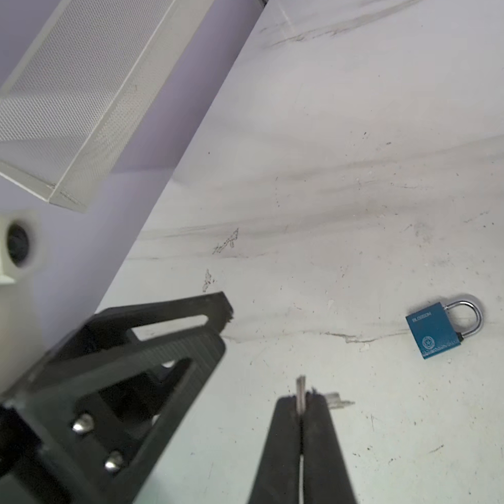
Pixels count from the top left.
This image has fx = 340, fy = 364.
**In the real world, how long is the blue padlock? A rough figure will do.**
roughly 0.06 metres

